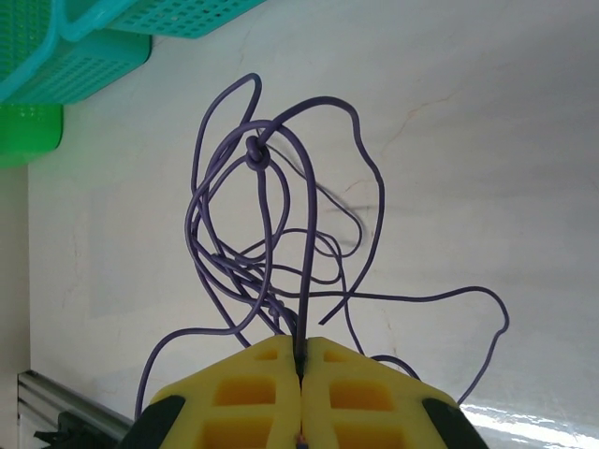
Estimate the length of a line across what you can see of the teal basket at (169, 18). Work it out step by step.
Actual size ≈ 12.7 cm
Edges: (62, 20), (229, 20)
Apparent size = 229 - 62 = 167 px
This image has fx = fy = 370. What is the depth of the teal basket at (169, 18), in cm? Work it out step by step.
Distance from the camera = focal length * actual size / apparent size = 370 * 12.7 / 167 = 28.1 cm
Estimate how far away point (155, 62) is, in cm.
38.8
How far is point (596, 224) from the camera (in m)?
0.163
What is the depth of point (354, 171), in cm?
24.0
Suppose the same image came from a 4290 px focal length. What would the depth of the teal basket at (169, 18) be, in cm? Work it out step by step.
Distance from the camera = focal length * actual size / apparent size = 4290 * 12.7 / 167 = 326.2 cm
